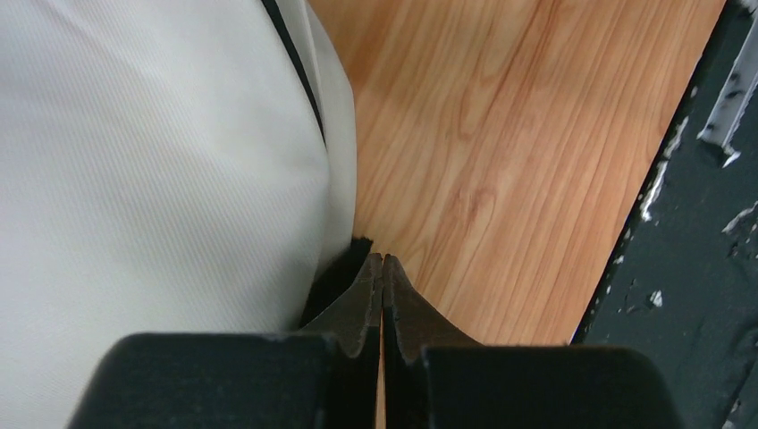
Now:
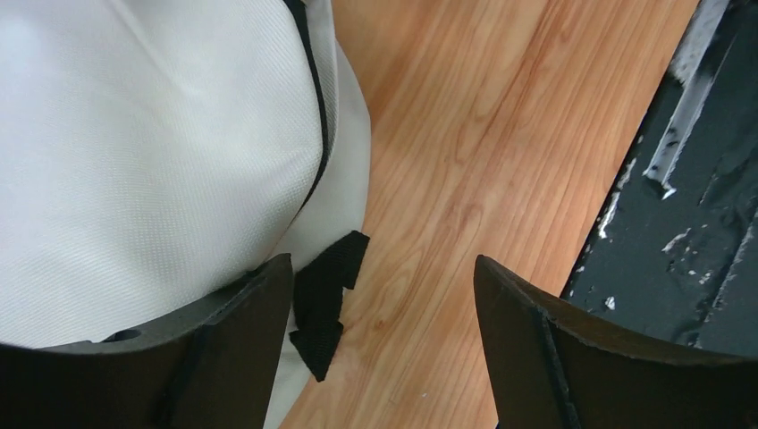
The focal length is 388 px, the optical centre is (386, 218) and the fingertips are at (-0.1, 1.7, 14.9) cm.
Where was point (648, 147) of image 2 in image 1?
[704, 102]
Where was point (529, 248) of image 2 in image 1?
[555, 238]
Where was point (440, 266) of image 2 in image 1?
[447, 266]
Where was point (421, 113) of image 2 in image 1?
[414, 75]
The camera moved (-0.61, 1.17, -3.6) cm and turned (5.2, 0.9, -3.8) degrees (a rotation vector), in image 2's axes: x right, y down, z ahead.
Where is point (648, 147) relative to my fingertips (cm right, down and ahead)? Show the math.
Match in image 1: (704, 102)
Lens distortion: small
Without the rotation = (704, 102) rotated by (-5.2, -0.9, 3.8) degrees = (693, 161)
Disparity in x = 693 - 648 = 45 px
Pixels from centre = 693 - 386 = 307 px
Depth = (focal length * move right - pixels from centre * move ahead) / disparity = (388 * (-0.61) - 307 * (-3.6)) / 45 = (-236.68 - (-1105.2)) / 45 = 868.52 / 45 = 19.3 cm
Right of the camera: about 13.2 cm
Down from the camera: about -3.6 cm
From the fingertips = (right, down, depth) - fingertips = (13.2, -3.6, 19.3) - (-0.1, 1.7, 14.9) = (13.3, -5.3, 4.4) cm
Between the fingers? no
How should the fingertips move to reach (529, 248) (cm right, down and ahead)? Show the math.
Match in image 1: (555, 238)
Lens distortion: small
Without the rotation = (555, 238) rotated by (-5.2, -0.9, 3.8) degrees = (547, 284)
Disparity in y = 284 - 248 = 36 px
Pixels from centre = 284 - 218 = 66 px
Depth = (focal length * move down - pixels from centre * move ahead) / disparity = (388 * 1.17 - 66 * (-3.6)) / 36 = (453.96 - (-237.6)) / 36 = 691.56 / 36 = 19.2 cm
Right of the camera = (x - centre x) * depth / focal length = (529 - 386) * 19.2 / 388 = 7.1 cm
Down from the camera = (y - centre y) * depth / focal length = (248 - 218) * 19.2 / 388 = 1.5 cm
From the fingertips = (right, down, depth) - fingertips = (7.1, 1.5, 19.2) - (-0.1, 1.7, 14.9) = (7.2, -0.2, 4.3) cm
Between the fingers? no
